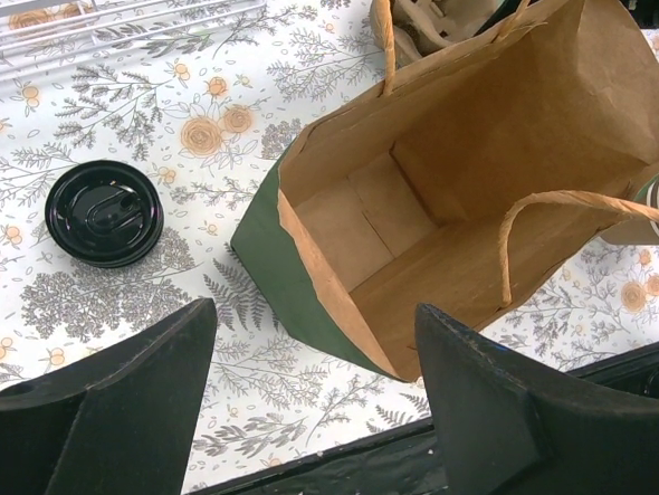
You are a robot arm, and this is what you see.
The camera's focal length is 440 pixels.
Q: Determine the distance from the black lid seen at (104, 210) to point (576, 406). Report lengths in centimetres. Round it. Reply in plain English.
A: 39cm
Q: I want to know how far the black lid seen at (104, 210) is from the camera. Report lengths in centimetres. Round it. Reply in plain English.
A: The depth is 38cm.
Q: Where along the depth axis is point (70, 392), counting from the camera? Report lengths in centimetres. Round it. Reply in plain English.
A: 7cm.
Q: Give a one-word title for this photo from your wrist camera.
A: Bag
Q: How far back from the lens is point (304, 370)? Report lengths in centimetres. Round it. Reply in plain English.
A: It's about 44cm away.
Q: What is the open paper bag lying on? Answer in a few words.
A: a floral-patterned surface
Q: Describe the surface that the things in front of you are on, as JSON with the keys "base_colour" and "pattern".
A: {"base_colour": "white", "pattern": "floral"}
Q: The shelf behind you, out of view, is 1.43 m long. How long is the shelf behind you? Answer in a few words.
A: 1.43 m
